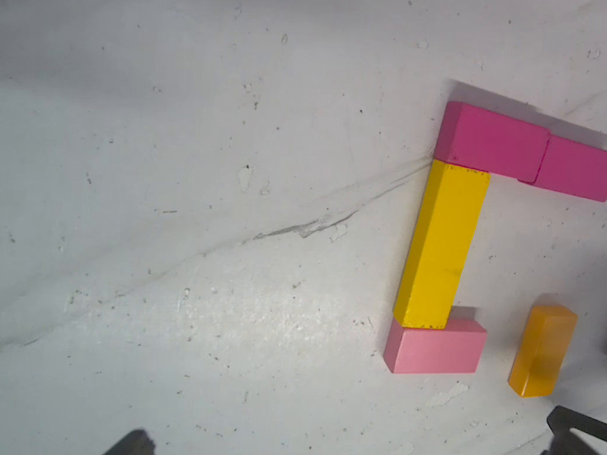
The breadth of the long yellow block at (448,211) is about 3.2 cm.
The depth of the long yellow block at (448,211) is 21.0 cm.
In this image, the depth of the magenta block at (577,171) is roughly 22.8 cm.
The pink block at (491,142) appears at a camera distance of 20.3 cm.
